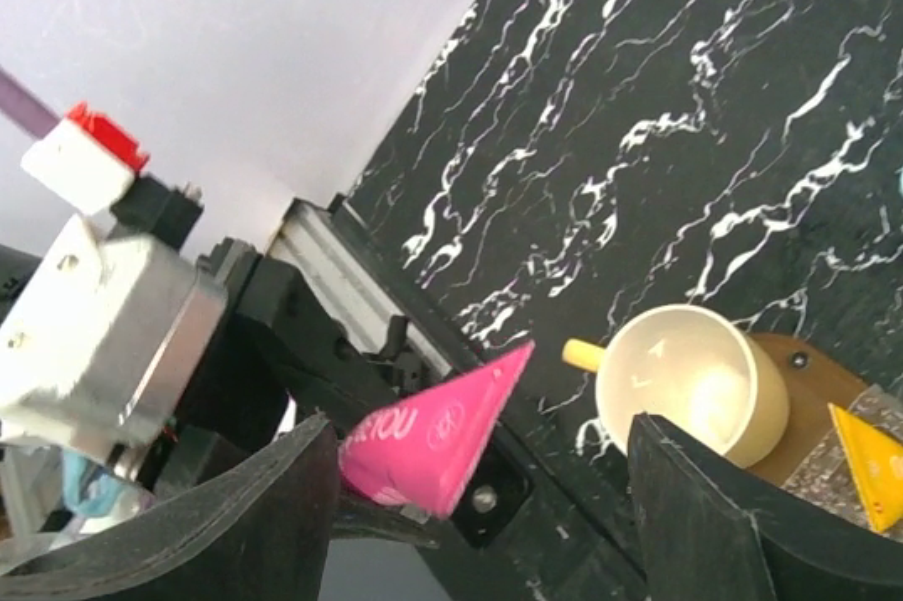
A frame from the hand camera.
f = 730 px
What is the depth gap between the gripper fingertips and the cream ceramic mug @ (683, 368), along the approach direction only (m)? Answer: 0.134 metres.
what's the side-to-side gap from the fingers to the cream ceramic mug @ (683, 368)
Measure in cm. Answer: 10.3 centimetres right.
